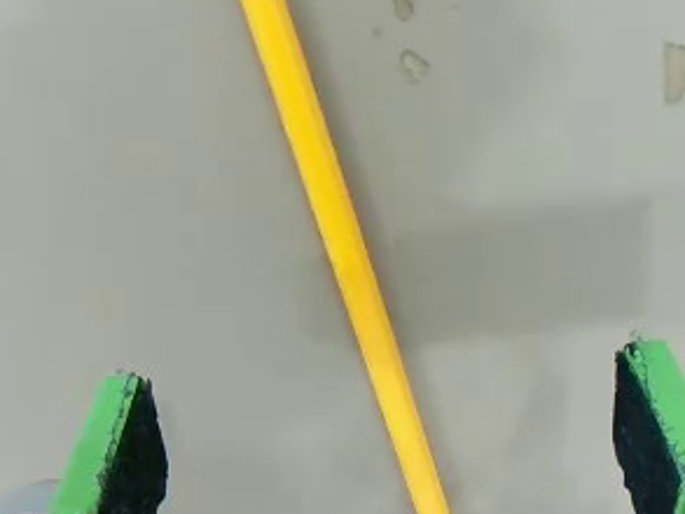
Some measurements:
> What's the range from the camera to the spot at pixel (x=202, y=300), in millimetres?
183
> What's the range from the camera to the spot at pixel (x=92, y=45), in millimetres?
158
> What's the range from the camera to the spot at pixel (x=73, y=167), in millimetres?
169
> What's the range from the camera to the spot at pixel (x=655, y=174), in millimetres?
171
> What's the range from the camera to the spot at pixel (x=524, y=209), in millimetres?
174
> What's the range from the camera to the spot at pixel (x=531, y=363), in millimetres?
191
